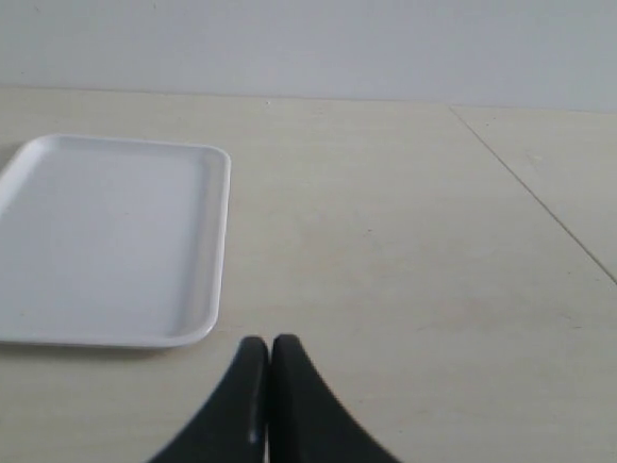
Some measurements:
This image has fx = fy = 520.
> How far forward, along the gripper's axis, is the tray near 84,238 from the tips of the jaws? Roughly is fine.
The tray near 84,238 is 0.29 m ahead.
> Gripper needs to go left or right to reach the tray near 84,238?
Left, no doubt.
